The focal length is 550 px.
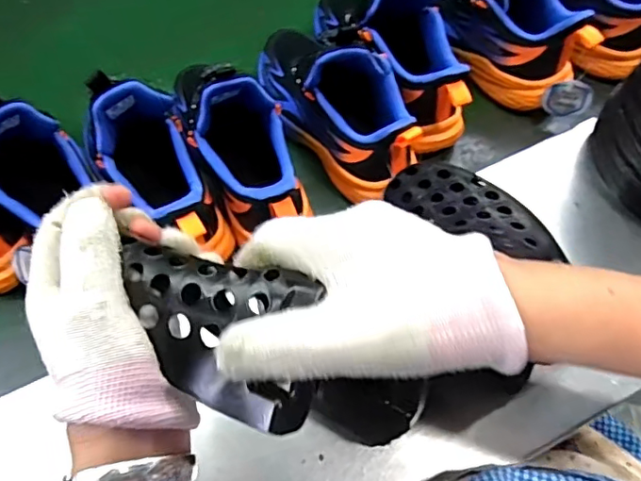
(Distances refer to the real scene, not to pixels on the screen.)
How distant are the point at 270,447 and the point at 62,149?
30.8 centimetres

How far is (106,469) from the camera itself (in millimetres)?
225

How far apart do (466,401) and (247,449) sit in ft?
0.58

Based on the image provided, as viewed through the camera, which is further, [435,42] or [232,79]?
[435,42]

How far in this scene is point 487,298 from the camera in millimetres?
209

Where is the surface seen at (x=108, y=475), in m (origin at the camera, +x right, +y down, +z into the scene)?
(-0.088, 0.098, 0.225)

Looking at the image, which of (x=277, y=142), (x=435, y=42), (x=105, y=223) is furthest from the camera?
(x=435, y=42)

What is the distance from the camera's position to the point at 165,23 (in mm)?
913

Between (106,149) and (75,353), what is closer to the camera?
(75,353)

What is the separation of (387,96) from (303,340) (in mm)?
359

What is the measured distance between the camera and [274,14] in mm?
1085

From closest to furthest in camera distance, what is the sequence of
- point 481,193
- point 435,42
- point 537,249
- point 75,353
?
point 75,353, point 537,249, point 481,193, point 435,42

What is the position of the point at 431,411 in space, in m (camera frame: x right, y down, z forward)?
(0.089, 0.138, 0.443)

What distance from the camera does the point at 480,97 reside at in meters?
0.63

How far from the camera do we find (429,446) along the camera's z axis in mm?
431

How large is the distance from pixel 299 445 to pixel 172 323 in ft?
0.76

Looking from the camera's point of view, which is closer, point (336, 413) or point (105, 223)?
point (105, 223)

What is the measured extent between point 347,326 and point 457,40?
502 mm

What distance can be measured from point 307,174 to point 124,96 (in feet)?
0.70

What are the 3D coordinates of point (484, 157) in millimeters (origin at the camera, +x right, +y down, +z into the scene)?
(176, -90, 594)

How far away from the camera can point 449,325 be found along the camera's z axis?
20.8 centimetres

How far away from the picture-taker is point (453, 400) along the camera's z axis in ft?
1.46

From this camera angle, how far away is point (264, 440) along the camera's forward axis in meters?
0.43
